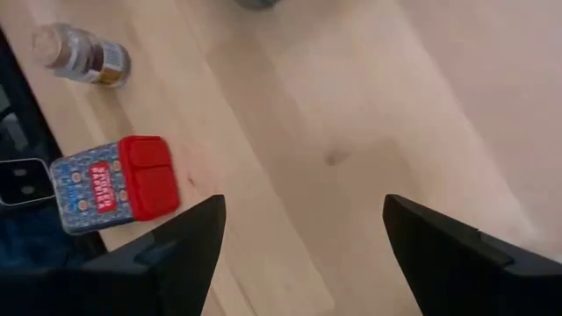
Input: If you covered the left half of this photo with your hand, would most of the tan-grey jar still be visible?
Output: No.
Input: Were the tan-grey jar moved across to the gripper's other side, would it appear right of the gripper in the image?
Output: Yes.
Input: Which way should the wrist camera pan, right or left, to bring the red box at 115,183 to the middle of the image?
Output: Left.
